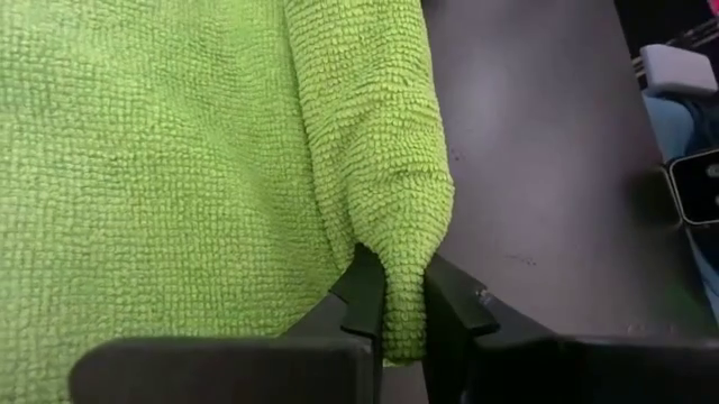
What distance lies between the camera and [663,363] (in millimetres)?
35

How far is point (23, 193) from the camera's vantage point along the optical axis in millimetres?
88

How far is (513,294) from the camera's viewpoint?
14.7 centimetres

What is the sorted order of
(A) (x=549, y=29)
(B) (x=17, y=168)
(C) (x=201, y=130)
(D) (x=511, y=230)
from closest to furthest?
(B) (x=17, y=168) < (C) (x=201, y=130) < (D) (x=511, y=230) < (A) (x=549, y=29)

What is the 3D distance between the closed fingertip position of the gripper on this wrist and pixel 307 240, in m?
0.033

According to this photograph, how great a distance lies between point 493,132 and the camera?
0.172m

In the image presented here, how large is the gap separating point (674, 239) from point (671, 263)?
0.019m

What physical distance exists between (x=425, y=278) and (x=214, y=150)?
0.252ft

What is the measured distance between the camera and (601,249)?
0.184 m

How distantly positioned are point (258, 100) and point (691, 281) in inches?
10.42

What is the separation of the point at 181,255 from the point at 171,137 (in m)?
0.035

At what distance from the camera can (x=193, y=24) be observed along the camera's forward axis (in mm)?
125

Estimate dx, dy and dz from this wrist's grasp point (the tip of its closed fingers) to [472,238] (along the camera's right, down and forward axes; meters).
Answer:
(0.034, -0.006, 0.036)

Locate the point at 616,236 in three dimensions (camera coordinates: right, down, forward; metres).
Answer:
(0.137, 0.017, 0.194)

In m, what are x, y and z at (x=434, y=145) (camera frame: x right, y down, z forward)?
(0.022, -0.019, 0.113)

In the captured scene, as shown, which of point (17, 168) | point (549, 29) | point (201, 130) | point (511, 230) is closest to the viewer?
point (17, 168)

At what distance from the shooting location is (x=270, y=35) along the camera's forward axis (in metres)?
0.140

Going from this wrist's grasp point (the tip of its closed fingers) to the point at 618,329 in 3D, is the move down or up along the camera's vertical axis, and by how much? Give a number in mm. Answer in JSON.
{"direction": "down", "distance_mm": 40}

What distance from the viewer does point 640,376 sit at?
1.39 inches

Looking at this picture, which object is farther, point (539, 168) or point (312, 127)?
point (539, 168)

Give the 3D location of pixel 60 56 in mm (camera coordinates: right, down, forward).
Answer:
(-83, -41, 98)

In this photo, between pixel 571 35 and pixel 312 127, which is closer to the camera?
pixel 312 127

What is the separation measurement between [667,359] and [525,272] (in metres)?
0.127

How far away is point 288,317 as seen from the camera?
4.42 inches

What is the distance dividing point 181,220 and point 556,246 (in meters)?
0.157

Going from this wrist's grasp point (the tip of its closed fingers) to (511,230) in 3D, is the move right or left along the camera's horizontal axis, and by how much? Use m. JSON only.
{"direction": "right", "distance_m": 0.055}

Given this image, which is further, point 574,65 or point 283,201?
point 574,65
